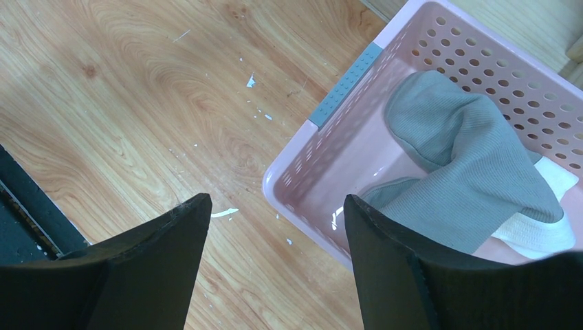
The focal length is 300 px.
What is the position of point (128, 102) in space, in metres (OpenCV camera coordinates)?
(-0.167, -0.064, 0.307)

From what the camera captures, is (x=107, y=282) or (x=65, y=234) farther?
(x=65, y=234)

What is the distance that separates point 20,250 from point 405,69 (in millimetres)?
422

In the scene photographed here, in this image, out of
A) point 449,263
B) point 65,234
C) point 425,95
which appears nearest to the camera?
point 449,263

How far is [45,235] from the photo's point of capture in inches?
11.41

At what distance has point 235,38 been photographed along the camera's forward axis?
31.7 centimetres

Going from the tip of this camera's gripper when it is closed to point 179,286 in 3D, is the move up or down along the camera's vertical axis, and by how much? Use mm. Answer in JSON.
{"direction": "down", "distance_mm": 26}

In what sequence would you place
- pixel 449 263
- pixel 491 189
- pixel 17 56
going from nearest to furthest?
pixel 449 263
pixel 491 189
pixel 17 56

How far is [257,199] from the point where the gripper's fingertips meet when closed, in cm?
14.4

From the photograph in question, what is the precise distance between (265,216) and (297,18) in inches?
8.46

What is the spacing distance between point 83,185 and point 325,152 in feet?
0.799

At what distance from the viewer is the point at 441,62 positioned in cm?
27.6

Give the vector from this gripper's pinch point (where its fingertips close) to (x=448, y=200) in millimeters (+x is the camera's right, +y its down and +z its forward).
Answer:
(119, 7, 59)

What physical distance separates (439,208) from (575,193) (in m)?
0.186

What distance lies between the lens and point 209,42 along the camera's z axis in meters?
0.317

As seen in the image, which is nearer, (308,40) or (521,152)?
(521,152)

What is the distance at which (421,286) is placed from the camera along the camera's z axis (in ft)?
0.212

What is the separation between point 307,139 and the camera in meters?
0.213

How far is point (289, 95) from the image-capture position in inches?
12.07

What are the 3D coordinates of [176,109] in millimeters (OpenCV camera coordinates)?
(-116, -56, 305)

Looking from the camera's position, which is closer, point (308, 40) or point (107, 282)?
point (107, 282)

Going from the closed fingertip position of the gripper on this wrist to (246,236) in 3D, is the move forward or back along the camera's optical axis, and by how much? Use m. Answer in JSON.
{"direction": "forward", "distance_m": 0.135}

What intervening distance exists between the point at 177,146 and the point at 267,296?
17.1cm

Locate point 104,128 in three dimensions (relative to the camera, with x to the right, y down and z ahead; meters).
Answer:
(-0.190, -0.036, 0.302)

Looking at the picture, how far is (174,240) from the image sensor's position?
0.340ft

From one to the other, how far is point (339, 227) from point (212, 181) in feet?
0.436

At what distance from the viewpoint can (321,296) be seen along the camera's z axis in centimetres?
27.5
